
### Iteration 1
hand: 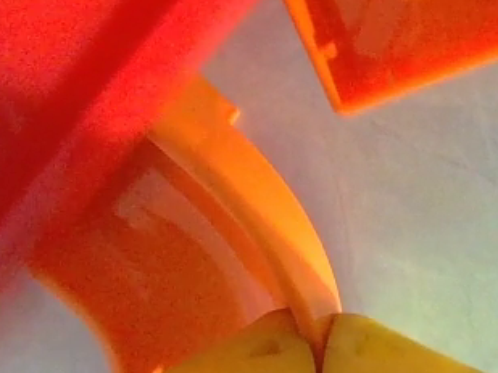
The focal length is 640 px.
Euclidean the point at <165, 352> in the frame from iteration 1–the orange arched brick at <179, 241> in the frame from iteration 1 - 2.0 centimeters

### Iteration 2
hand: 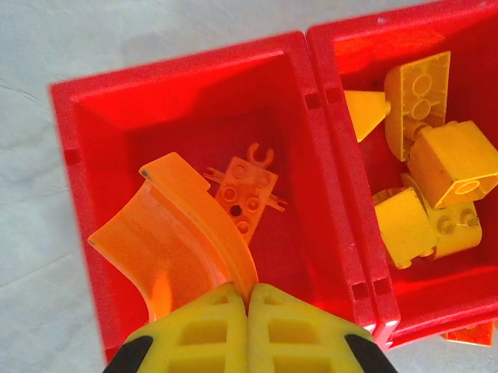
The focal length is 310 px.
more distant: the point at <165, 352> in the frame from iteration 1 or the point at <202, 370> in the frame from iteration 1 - the point at <165, 352> in the frame from iteration 1
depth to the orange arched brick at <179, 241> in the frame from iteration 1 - 10.1 centimeters

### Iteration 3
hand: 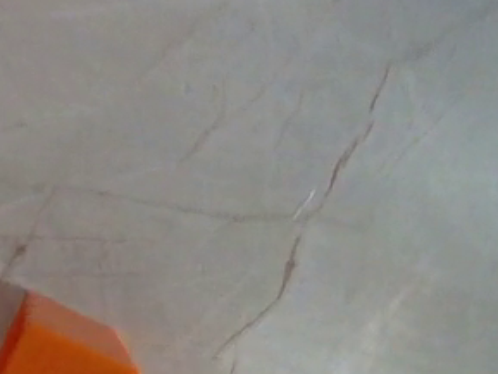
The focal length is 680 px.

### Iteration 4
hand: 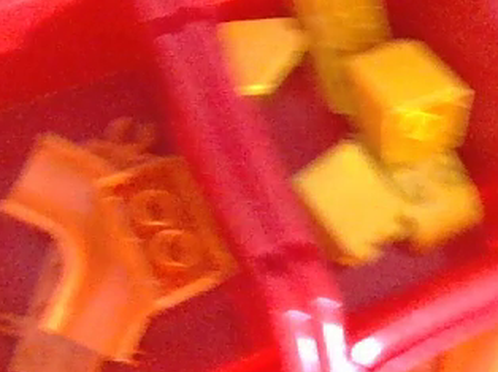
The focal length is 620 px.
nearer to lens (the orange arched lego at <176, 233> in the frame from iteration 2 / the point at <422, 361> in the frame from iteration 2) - the orange arched lego at <176, 233> in the frame from iteration 2
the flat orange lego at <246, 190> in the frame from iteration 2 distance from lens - 19.4 centimeters
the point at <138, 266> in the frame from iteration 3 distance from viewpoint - 13.0 centimeters
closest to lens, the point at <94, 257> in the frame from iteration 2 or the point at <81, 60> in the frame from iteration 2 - the point at <94, 257> in the frame from iteration 2
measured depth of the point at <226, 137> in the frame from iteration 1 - 8.7 centimeters
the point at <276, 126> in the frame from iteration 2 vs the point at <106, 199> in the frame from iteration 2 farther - the point at <276, 126> in the frame from iteration 2
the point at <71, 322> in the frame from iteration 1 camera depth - 12.1 centimeters
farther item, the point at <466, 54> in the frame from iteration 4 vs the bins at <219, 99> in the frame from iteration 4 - the point at <466, 54> in the frame from iteration 4
